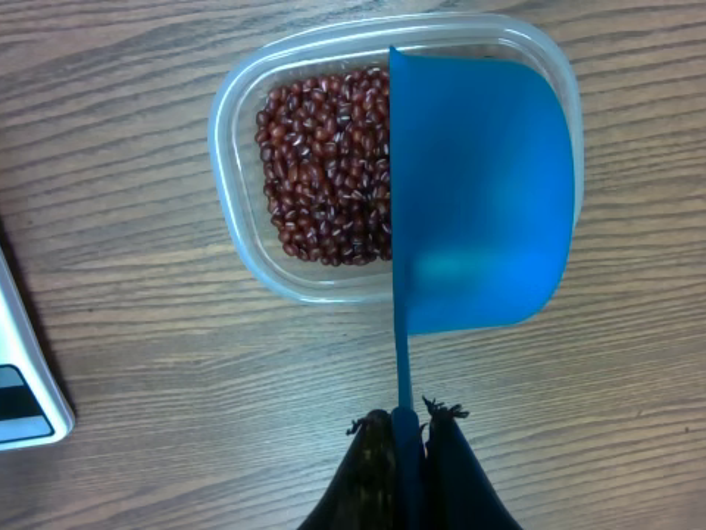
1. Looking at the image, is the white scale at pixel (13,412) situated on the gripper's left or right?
Left
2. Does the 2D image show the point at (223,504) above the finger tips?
No
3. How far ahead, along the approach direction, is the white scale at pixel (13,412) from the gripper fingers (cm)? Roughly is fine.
15 cm
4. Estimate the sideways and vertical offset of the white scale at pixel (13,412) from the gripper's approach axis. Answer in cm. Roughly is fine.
Left: 25 cm / down: 13 cm
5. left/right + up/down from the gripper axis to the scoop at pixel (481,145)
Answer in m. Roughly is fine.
Right: 0.02 m / up: 0.04 m
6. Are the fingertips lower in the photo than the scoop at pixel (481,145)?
Yes
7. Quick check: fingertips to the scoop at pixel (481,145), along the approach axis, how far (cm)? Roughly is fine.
10 cm
